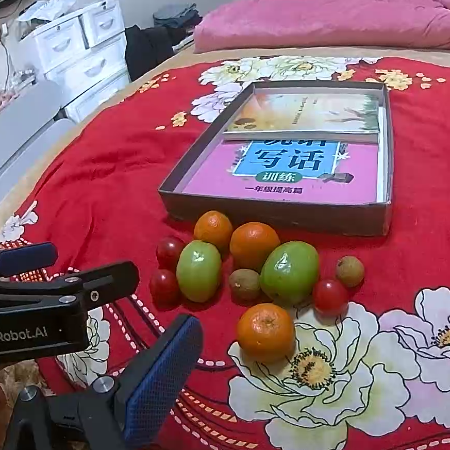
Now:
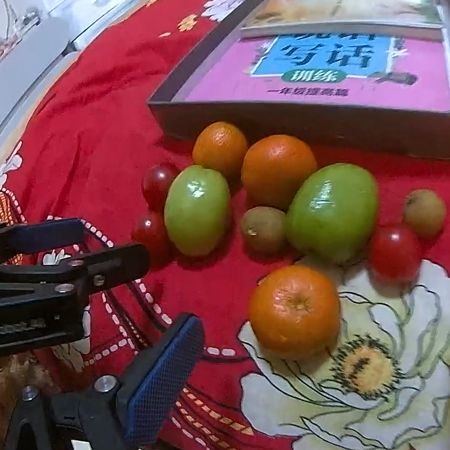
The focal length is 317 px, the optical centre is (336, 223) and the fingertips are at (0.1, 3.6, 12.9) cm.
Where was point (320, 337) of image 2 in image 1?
[282, 345]
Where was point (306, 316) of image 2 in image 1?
[273, 330]
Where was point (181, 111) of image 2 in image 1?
[183, 200]
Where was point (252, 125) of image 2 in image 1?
[234, 213]
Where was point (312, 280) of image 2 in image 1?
[276, 309]
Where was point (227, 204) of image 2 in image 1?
[219, 266]
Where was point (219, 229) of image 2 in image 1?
[214, 283]
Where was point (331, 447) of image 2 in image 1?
[292, 427]
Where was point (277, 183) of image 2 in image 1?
[253, 253]
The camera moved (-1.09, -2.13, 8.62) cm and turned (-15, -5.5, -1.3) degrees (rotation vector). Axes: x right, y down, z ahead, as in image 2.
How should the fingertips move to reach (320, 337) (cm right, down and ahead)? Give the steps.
Match in image 1: (282, 345)
Lens distortion: too large to triangulate
Estimated depth ≈ 12.4 cm
Right of the camera ≈ -0.6 cm
Down from the camera ≈ 4.7 cm
Offset = (right, down, depth) - fingertips = (-0.6, 4.7, 12.4) - (0.1, 3.6, 12.9) = (-0.7, 1.1, -0.5) cm
Between the fingers? yes
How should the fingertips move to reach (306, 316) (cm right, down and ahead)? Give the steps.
Match in image 1: (273, 330)
Lens distortion: too large to triangulate
Estimated depth ≈ 12.2 cm
Right of the camera = (x - centre x) * depth / focal length = (306 - 336) * 12.2 / 317 = -1.2 cm
Down from the camera = (y - centre y) * depth / focal length = (316 - 223) * 12.2 / 317 = 3.6 cm
Offset = (right, down, depth) - fingertips = (-1.2, 3.6, 12.2) - (0.1, 3.6, 12.9) = (-1.3, 0.0, -0.7) cm
Between the fingers? yes
